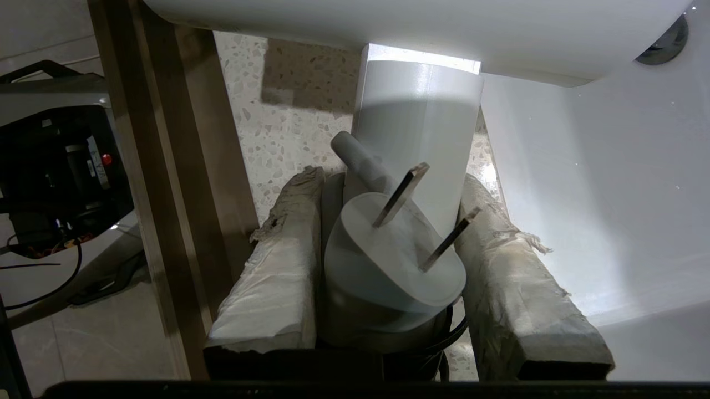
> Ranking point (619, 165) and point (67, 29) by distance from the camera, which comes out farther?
Point (67, 29)
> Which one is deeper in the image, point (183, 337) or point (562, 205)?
Point (183, 337)
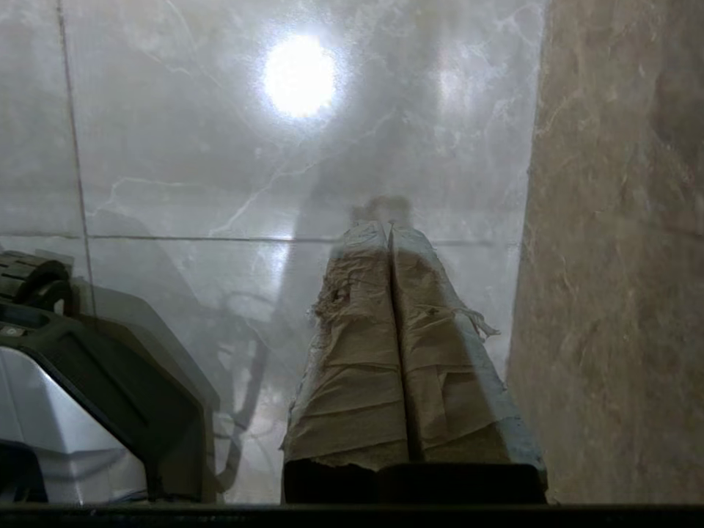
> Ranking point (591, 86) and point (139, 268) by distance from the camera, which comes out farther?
Point (139, 268)
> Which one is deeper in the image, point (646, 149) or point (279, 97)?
Point (279, 97)
